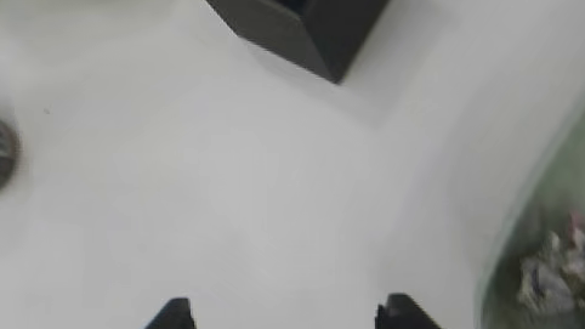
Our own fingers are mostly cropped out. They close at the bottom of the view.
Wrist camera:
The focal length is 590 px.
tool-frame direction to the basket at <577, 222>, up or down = Down
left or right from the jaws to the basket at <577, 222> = Right
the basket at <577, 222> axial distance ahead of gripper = 0.14 m
